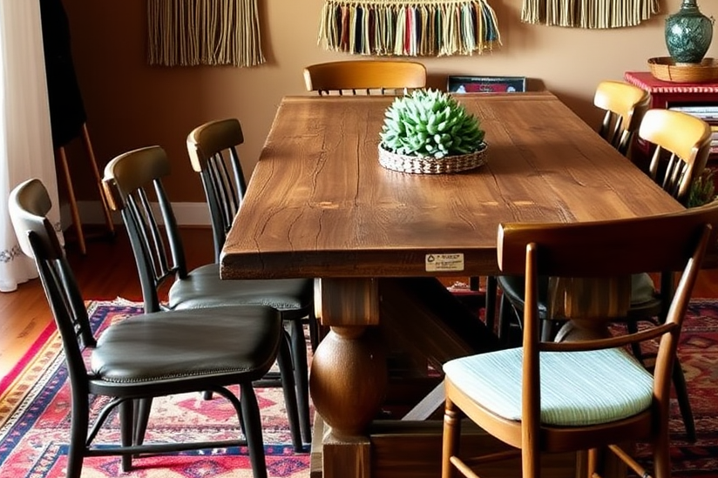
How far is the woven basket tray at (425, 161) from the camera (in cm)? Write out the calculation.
Endpoints: (378, 161), (485, 160)
Real span ≈ 26.9 cm
Span in pixels = √((485 - 378)² + (161 - 160)²) = 107 px
Focal length ≈ 1200 px
Distance = focal length × real span / span in pixels = 1200 × 26.9 / 107 = 301.7 cm
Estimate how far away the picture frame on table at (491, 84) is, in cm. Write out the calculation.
Endpoints: (447, 85), (526, 85)
Real span ≈ 36.3 cm
Span in pixels = 526 - 447 = 79 px
Distance = focal length × real span / span in pixels = 1200 × 36.3 / 79 = 551.4 cm
